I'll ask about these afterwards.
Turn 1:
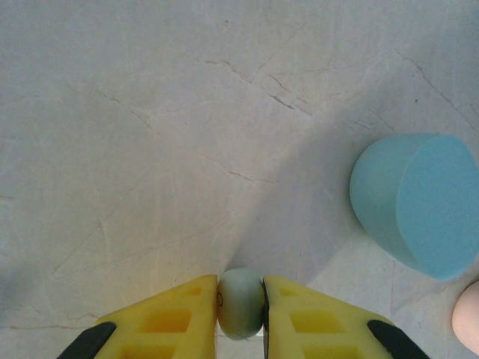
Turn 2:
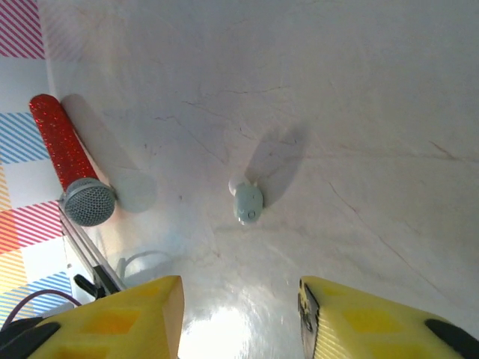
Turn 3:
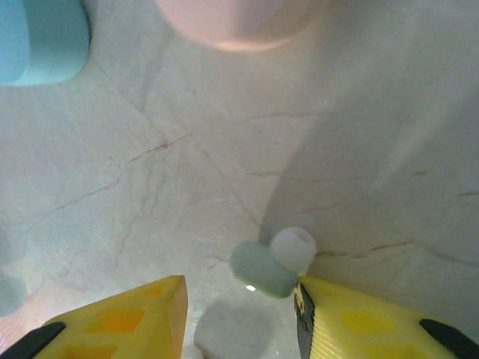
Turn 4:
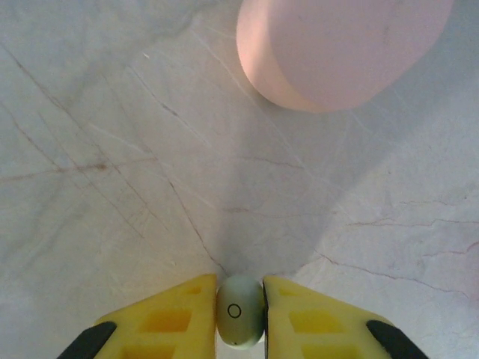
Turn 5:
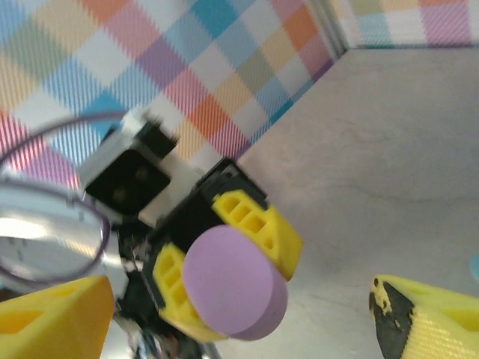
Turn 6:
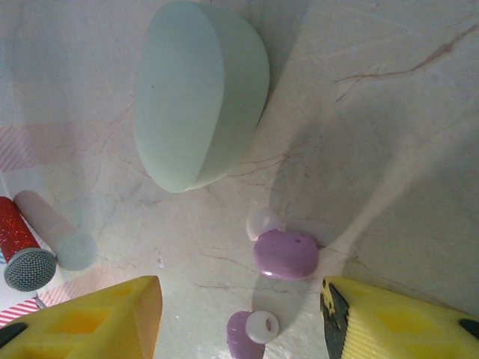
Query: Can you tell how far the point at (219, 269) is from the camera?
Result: 13.4 cm.
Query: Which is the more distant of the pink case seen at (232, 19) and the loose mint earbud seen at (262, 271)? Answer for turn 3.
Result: The loose mint earbud.
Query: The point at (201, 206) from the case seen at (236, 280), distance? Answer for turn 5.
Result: 7.5 cm.
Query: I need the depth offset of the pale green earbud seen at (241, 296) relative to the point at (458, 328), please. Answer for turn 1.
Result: -7.2 cm.
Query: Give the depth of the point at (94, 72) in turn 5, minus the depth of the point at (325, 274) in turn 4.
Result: 51.4 cm.
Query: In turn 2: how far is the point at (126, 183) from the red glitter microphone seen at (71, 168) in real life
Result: 7.9 cm.
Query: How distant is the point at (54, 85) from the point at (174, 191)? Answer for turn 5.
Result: 55.6 cm.
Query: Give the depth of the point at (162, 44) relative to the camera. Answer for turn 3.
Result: 9.6 cm.
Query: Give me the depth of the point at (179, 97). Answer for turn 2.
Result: 20.1 cm.
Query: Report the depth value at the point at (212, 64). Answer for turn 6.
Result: 7.3 cm.
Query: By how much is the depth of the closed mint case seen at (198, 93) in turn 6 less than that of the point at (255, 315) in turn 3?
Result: 2.9 cm.
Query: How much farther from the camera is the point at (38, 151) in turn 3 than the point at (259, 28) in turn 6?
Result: 7.3 cm.
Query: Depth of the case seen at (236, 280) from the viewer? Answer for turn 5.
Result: 13.5 cm.
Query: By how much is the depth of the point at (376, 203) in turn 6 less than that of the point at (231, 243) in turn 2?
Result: 11.2 cm.
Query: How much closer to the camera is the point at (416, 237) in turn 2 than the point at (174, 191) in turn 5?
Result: 10.6 cm.
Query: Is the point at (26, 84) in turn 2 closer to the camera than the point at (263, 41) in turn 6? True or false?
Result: False.
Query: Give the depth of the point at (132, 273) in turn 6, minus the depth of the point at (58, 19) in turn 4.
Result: 14.0 cm.
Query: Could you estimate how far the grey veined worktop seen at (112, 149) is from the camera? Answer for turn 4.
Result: 7.7 cm.
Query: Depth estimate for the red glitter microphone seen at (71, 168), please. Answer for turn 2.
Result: 32.8 cm.
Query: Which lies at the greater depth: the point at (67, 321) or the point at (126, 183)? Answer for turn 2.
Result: The point at (126, 183).
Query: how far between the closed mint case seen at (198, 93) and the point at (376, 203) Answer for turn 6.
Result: 5.6 cm.
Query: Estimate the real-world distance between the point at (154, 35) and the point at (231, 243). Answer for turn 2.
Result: 15.6 cm.
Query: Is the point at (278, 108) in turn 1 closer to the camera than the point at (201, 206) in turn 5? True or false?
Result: True.
